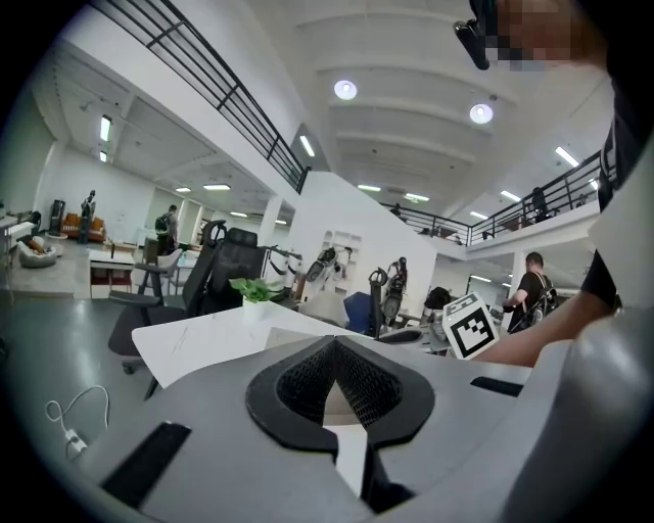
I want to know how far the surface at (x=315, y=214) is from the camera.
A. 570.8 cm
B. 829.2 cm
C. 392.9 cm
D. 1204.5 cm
C
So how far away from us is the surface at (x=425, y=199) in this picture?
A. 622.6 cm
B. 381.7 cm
A
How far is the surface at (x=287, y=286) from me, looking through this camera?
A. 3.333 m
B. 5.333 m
A
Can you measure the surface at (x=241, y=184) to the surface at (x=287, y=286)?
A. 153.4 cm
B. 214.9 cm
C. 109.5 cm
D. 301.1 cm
D
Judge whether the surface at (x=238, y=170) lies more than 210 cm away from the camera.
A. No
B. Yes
B
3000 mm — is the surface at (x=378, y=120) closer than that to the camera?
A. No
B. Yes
A
